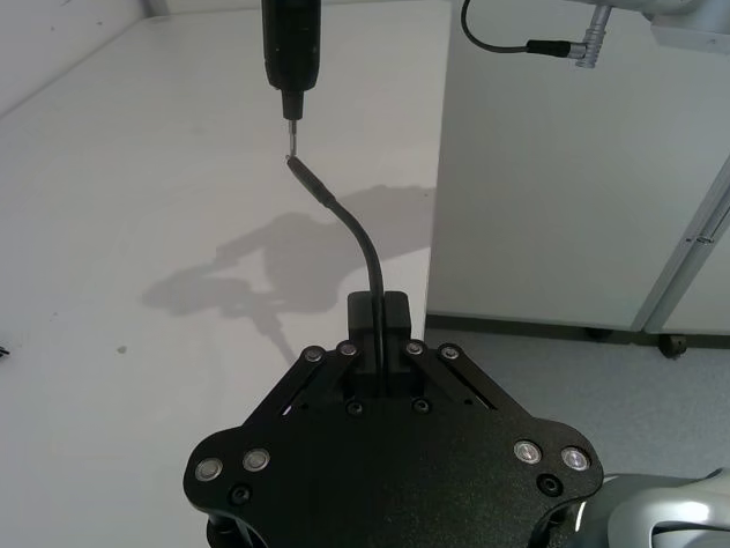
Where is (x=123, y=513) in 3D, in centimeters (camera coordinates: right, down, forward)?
(-11.3, 11.2, 20.9)

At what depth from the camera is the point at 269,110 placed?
19.89 inches

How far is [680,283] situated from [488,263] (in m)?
0.395

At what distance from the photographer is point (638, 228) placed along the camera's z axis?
88.0 centimetres

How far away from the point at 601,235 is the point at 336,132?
67.0cm

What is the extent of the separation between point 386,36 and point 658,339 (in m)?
0.959

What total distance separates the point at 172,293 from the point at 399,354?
0.216 m

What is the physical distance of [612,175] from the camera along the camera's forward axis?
0.822 meters

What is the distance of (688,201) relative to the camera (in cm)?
82.8

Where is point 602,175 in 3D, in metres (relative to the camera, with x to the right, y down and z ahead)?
(0.432, -0.180, 0.825)

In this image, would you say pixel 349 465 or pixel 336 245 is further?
pixel 336 245

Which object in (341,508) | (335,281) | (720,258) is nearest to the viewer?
(341,508)

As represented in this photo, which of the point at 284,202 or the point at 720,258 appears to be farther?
the point at 720,258

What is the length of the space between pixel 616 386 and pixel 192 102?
101.6cm

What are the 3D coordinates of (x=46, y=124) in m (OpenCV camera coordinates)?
(-0.363, -0.171, 0.513)

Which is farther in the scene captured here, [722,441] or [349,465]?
[722,441]

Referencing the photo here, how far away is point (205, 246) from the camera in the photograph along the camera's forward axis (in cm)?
34.5

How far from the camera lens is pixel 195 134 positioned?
47.4 cm

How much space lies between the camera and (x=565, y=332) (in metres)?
1.128

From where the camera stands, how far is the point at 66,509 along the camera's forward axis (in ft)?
0.700

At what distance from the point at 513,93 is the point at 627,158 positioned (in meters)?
0.240

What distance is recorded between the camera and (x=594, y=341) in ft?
3.622

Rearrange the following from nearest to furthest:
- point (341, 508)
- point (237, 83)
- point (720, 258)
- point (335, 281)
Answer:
1. point (341, 508)
2. point (335, 281)
3. point (237, 83)
4. point (720, 258)
